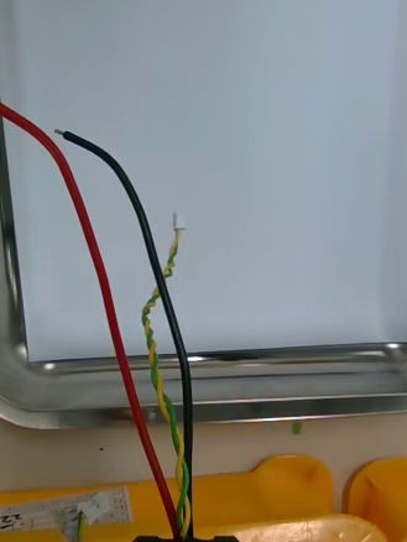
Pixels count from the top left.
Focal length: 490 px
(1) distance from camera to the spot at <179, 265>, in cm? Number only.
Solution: 24.9
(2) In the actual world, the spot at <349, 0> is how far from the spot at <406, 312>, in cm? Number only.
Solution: 15.5
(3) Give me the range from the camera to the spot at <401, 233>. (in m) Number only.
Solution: 0.258
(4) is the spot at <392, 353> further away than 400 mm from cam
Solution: No.
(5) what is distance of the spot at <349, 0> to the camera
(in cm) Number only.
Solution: 23.6
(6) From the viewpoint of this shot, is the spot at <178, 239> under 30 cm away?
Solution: Yes.
